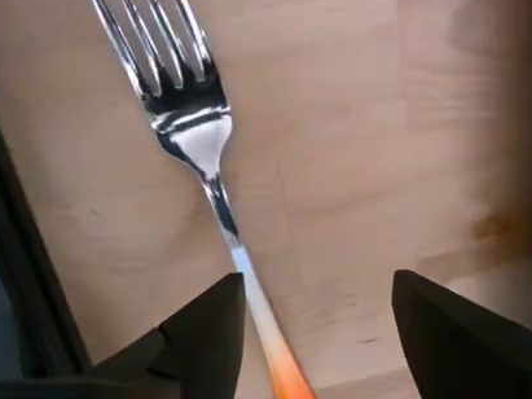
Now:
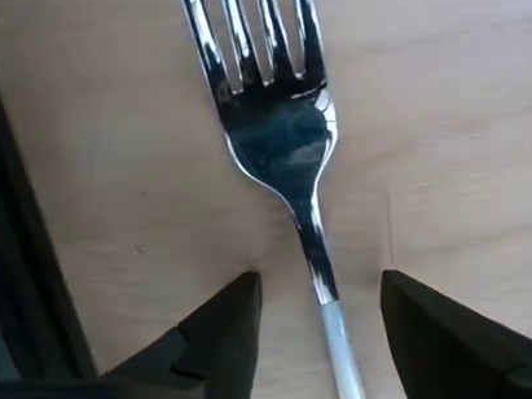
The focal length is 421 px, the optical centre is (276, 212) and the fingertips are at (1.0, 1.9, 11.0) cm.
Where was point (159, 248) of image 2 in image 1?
[110, 210]
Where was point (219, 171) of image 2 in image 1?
[151, 153]
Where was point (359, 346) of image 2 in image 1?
[268, 289]
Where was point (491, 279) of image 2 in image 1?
[374, 230]
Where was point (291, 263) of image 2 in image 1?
[209, 222]
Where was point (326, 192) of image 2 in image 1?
[230, 166]
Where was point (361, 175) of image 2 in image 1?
[259, 152]
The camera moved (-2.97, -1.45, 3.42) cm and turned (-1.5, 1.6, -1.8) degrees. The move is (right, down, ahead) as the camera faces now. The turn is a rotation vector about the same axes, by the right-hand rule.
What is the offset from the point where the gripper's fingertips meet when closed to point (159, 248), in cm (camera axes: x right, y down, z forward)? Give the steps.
Match in image 1: (110, 210)
Lens distortion: small
With the camera's turn undone = (110, 210) rotated by (1.5, -1.6, 1.8) degrees = (96, 193)
Shift in x = 96 - 159 = -63 px
Pixels from centre = 96 - 276 = -180 px
Depth = (focal length × move right - pixels from centre × move ahead) / shift = (421 × (-2.97) - (-180) × 3.42) / (-63) = (-1250.37 - (-615.6)) / (-63) = -634.77 / (-63) = 10.1 cm
Right of the camera = (x - centre x) × depth / focal length = (159 - 276) × 10.1 / 421 = -2.8 cm
Down from the camera = (y - centre y) × depth / focal length = (248 - 212) × 10.1 / 421 = 0.9 cm
Offset = (right, down, depth) - fingertips = (-2.8, 0.9, 10.1) - (1.0, 1.9, 11.0) = (-3.8, -1.0, -0.9) cm
Would the fingertips close on that exact spot? maybe
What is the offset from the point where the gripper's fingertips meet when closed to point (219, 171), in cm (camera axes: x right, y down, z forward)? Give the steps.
Match in image 1: (151, 153)
Lens distortion: small
With the camera's turn undone = (151, 153) rotated by (1.5, -1.6, 1.8) degrees = (140, 137)
Shift in x = 140 - 219 = -79 px
Pixels from centre = 140 - 276 = -136 px
Depth = (focal length × move right - pixels from centre × move ahead) / shift = (421 × (-2.97) - (-136) × 3.42) / (-79) = (-1250.37 - (-465.12)) / (-79) = -785.25 / (-79) = 9.9 cm
Right of the camera = (x - centre x) × depth / focal length = (219 - 276) × 9.9 / 421 = -1.3 cm
Down from the camera = (y - centre y) × depth / focal length = (171 - 212) × 9.9 / 421 = -1.0 cm
Offset = (right, down, depth) - fingertips = (-1.3, -1.0, 9.9) - (1.0, 1.9, 11.0) = (-2.3, -2.9, -1.1) cm
Would the fingertips close on that exact spot? no
